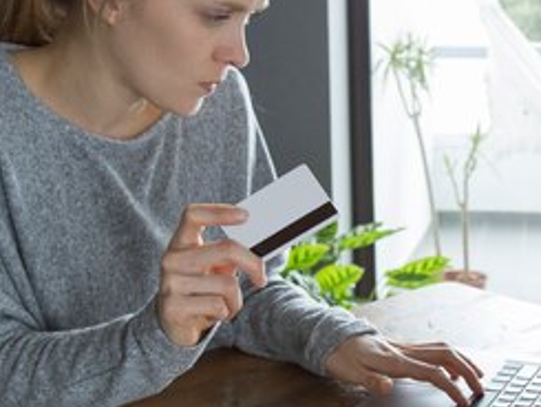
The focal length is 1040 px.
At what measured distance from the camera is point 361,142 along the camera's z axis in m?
2.73

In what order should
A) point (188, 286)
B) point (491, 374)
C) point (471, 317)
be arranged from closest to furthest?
1. point (188, 286)
2. point (491, 374)
3. point (471, 317)

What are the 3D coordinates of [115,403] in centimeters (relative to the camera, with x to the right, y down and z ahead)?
(-16, 20, 107)

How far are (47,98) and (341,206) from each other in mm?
1486

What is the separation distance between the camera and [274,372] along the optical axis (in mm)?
1238

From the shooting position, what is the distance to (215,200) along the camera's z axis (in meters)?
1.46

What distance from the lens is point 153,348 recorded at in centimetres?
104

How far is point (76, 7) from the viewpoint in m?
1.34

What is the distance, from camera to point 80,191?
132 centimetres

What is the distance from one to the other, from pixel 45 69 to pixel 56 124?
3.2 inches

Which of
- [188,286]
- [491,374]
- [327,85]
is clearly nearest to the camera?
[188,286]

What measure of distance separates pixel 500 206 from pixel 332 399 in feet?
5.43

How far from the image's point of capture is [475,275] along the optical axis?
2.65 m

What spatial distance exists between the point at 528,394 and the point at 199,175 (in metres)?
0.56

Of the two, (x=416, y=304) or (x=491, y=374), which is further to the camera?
(x=416, y=304)

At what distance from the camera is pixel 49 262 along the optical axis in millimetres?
1301

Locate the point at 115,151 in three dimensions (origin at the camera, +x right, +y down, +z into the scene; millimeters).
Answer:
(-196, -66, 1352)

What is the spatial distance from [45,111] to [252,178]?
330 mm

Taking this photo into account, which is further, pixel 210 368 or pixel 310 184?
pixel 210 368

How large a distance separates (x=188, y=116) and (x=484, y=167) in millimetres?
1417

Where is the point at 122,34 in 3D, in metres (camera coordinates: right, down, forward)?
(-0.17, -0.20, 1.25)

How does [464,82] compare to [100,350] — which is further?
[464,82]

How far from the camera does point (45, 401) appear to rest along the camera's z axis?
3.50 feet
